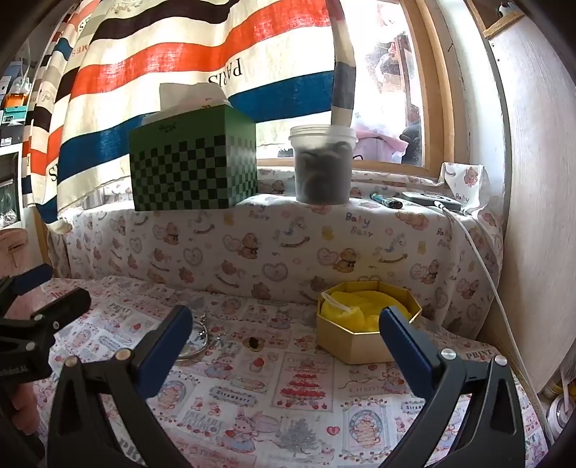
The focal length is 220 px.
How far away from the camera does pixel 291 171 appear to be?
14.11 inches

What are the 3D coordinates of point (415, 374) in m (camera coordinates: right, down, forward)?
(0.049, 0.050, 0.061)

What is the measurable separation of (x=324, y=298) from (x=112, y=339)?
270mm

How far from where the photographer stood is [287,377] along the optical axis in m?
0.182

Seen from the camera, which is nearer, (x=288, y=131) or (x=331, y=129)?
(x=331, y=129)

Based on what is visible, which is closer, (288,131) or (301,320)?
(301,320)

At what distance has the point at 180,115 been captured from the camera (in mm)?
221

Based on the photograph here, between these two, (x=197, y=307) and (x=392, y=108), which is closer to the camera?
(x=197, y=307)

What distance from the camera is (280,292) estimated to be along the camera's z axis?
0.310 m

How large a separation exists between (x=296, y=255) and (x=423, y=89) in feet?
1.398

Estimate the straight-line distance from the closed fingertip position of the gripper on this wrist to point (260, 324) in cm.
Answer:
15.1

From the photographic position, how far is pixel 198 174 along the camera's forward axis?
0.814 ft

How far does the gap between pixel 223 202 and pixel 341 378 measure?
9.18 inches

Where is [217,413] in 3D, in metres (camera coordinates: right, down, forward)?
(-0.057, 0.142, 0.136)

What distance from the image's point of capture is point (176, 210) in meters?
0.294

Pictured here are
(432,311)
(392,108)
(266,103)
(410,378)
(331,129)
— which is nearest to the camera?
(410,378)

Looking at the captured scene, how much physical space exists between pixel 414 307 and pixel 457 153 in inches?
11.93

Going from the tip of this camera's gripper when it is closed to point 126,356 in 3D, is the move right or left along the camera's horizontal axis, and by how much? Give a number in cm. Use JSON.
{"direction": "left", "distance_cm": 6.0}

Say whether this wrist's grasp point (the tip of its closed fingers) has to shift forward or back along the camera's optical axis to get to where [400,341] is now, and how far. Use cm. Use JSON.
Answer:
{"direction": "back", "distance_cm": 5.2}

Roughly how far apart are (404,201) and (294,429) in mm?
302

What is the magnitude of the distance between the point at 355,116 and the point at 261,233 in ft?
1.071

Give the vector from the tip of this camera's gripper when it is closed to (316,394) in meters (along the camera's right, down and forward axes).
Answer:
(0.025, 0.098, 0.033)

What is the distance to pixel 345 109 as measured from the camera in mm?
243

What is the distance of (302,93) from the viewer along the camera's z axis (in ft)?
0.857

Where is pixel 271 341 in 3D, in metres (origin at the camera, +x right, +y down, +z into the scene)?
(-0.017, 0.112, 0.232)

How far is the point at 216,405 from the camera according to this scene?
0.475 feet

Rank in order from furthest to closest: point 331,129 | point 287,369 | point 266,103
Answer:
point 266,103
point 331,129
point 287,369
